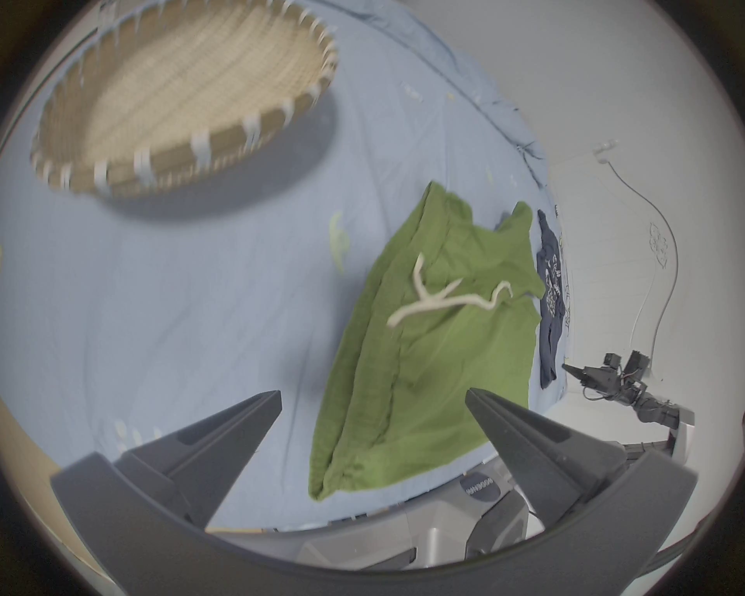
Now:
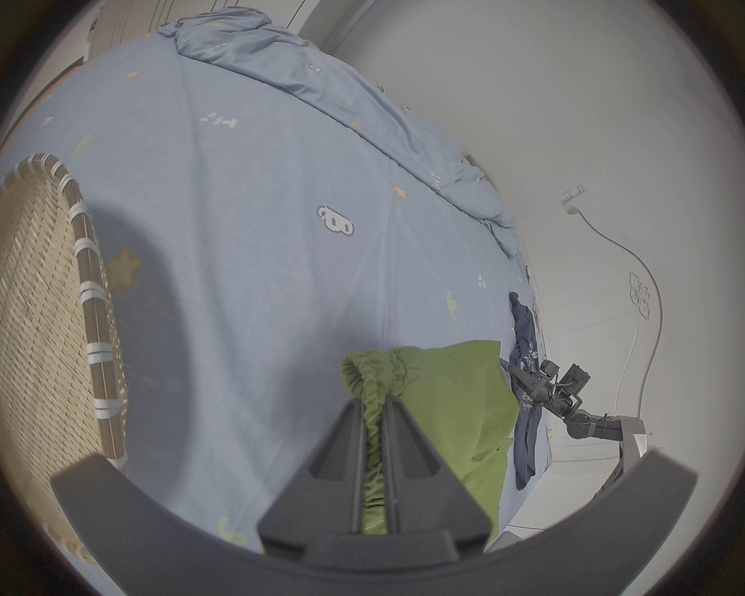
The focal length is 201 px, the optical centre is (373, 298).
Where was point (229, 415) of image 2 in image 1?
[358, 147]
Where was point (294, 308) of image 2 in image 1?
[395, 118]
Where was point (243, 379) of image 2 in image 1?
[368, 134]
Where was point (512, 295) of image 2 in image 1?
[540, 212]
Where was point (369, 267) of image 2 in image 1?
[435, 122]
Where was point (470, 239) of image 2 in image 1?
[504, 150]
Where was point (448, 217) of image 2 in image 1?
[487, 127]
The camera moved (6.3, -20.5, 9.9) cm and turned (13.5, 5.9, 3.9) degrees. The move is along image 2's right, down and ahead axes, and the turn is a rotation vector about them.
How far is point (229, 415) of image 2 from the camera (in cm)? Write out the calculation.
Same point in image 1: (358, 147)
Lens distortion: too large to triangulate
Depth by eye ≈ 12.0 cm
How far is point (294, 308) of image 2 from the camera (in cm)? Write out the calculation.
Same point in image 1: (395, 118)
Lens distortion: too large to triangulate
Depth by eye ≈ 18.0 cm
